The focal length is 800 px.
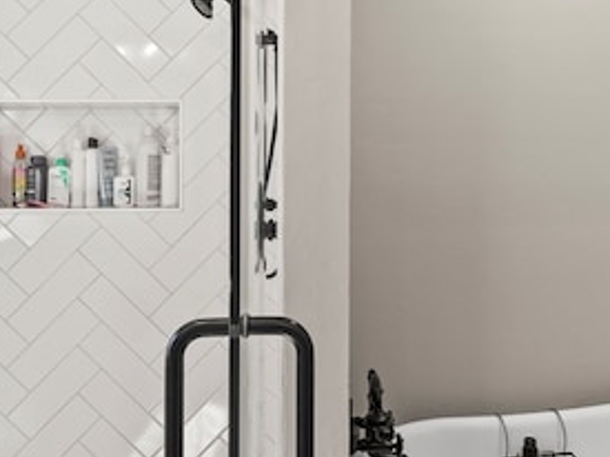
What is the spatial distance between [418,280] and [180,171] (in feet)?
2.56

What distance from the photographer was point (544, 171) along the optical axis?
7.99 feet

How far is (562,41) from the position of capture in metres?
2.43

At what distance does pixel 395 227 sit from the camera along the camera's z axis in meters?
2.42

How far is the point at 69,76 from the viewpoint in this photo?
2360 millimetres

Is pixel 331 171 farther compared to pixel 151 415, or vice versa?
pixel 151 415

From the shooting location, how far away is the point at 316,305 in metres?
1.54

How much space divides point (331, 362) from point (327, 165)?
1.25 ft

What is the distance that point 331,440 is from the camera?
1571mm

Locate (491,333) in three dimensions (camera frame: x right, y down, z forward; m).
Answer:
(0.57, 0.32, 2.43)

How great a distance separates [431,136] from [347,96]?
35.9 inches

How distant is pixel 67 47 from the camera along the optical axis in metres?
2.36

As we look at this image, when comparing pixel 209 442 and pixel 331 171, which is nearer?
pixel 331 171

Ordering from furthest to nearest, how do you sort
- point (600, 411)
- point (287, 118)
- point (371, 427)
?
point (600, 411), point (371, 427), point (287, 118)

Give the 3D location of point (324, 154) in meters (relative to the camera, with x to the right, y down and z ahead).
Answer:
(0.04, -0.14, 1.55)

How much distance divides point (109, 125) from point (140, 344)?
65 cm

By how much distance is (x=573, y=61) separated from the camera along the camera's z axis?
243cm

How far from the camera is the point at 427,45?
2.41 m

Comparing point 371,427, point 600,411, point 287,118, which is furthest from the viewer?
point 600,411

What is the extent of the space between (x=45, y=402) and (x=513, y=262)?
4.75 ft

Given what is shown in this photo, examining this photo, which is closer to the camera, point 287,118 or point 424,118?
point 287,118

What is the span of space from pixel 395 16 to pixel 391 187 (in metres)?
0.51

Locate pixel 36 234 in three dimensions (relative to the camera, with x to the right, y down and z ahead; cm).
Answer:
(-78, 2, 237)
